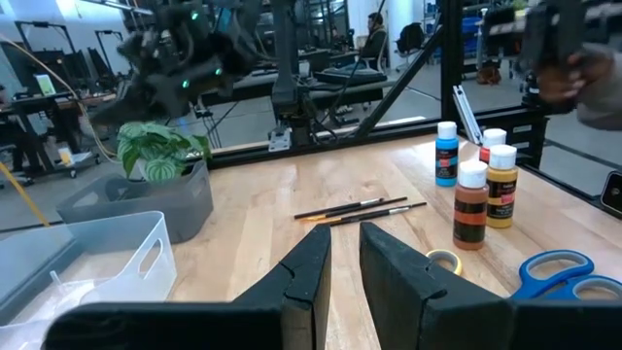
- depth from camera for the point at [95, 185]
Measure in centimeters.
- 54.8 centimeters.
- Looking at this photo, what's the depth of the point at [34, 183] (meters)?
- 3.466 meters.
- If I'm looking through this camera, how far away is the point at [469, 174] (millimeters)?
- 329 millimeters.
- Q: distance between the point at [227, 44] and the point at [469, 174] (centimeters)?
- 40.6 centimeters.
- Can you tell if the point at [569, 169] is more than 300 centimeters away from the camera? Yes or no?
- No.
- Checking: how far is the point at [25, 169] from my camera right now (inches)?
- 133.2 inches.
